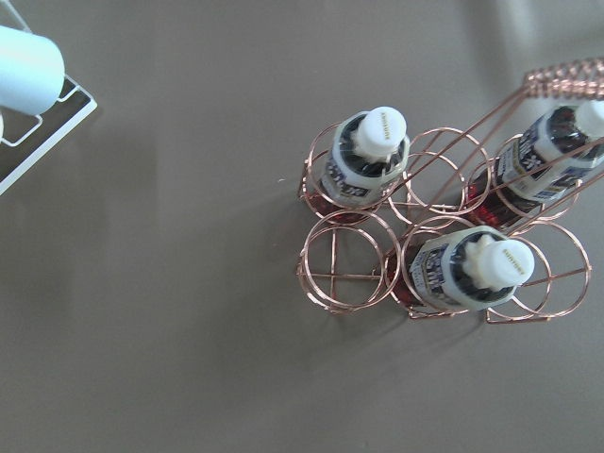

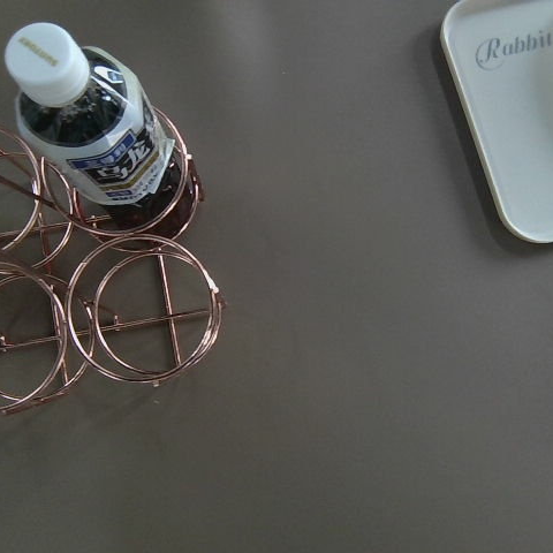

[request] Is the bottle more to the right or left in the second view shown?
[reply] left
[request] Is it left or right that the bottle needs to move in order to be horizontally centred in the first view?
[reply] left
